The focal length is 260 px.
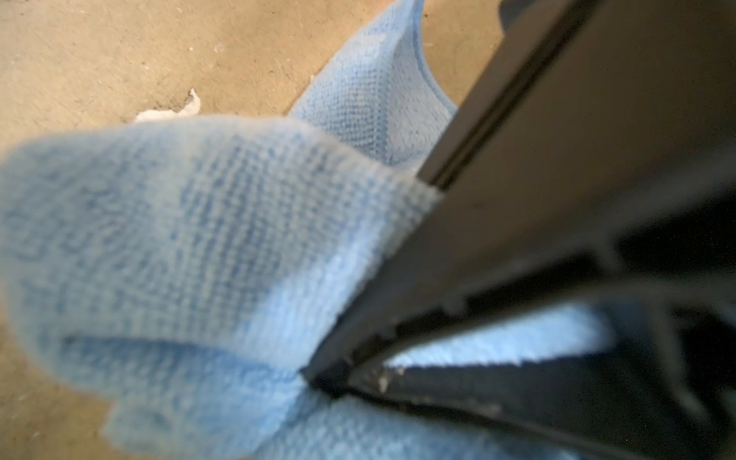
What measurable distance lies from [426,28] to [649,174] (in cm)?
14.5

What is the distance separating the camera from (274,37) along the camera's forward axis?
0.128 meters

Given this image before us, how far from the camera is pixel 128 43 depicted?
12.1 centimetres

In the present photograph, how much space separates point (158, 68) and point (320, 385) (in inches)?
5.82

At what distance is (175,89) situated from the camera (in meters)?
0.118

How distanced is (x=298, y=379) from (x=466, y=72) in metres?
0.147

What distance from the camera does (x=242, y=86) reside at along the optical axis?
12.1 cm

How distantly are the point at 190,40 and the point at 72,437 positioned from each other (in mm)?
157

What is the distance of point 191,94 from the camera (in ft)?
0.388

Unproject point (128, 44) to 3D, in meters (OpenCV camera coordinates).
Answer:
(-0.112, -0.080, 0.121)

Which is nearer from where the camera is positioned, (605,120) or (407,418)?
(605,120)

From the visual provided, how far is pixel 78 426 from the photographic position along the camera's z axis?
8.9 centimetres

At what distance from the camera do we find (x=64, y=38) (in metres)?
0.119

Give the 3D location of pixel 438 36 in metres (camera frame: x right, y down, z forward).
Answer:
(0.039, -0.094, 0.136)

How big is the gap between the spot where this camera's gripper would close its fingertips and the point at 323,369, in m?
0.052

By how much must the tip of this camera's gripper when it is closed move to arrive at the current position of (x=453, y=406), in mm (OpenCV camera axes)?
(16, -19, -48)

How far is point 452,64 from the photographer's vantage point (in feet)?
0.437

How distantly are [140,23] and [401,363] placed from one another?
18.0 centimetres

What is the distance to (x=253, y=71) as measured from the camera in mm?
123

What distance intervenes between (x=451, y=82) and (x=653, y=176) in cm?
12.4

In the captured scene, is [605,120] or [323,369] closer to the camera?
[605,120]

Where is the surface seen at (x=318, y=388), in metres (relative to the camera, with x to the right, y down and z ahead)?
(-0.010, 0.032, 0.054)
